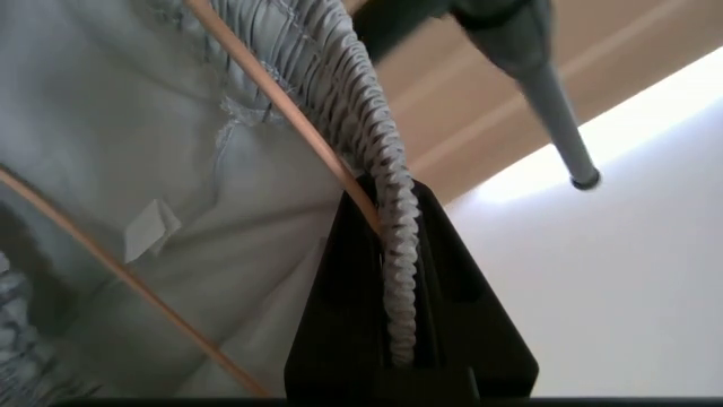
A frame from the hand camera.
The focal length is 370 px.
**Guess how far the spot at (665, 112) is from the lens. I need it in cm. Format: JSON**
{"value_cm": 72.3}

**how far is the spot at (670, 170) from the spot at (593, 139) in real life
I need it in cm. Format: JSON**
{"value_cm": 14.8}

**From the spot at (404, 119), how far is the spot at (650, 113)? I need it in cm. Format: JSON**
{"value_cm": 49.6}

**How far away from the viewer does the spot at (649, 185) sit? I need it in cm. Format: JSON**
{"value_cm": 73.0}

